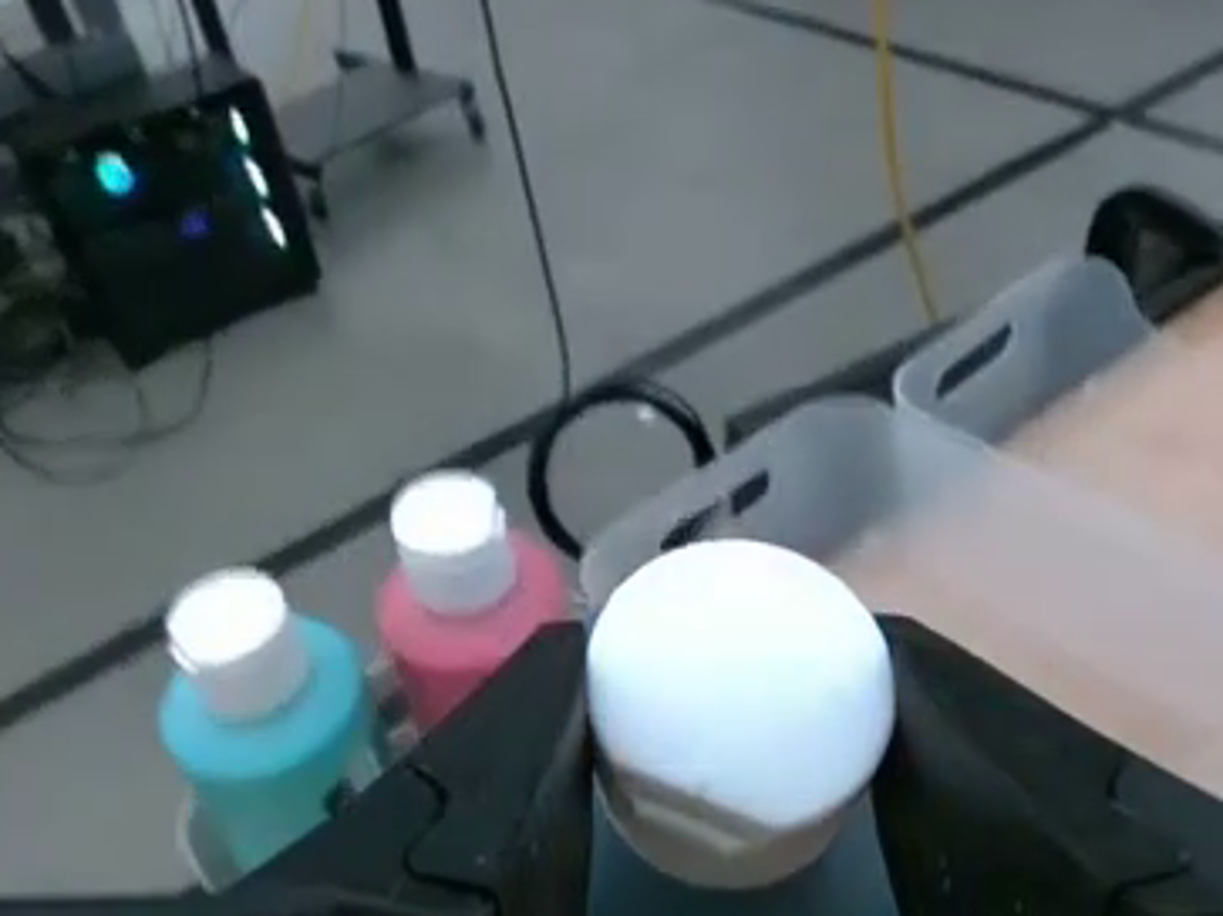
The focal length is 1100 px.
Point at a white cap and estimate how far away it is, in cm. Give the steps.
Location: (237, 638)
Endpoints: (208, 578), (266, 715)
Size in the image = √((266 - 208)² + (715 - 578)²) = 149 px
Real size ≈ 3.5 cm
Depth = focal length × real size / size in the image = 1100 × 3.5 / 149 = 25.8 cm
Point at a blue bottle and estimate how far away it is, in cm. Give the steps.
Location: (264, 712)
Endpoints: (173, 757), (353, 644)
Size in the image = √((353 - 173)² + (757 - 644)²) = 213 px
Real size ≈ 4.9 cm
Depth = focal length × real size / size in the image = 1100 × 4.9 / 213 = 25.3 cm
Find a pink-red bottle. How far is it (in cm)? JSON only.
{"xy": [476, 591], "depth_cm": 26.9}
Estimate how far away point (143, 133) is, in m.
2.12
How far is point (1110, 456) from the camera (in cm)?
49.4
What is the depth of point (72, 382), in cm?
229.1
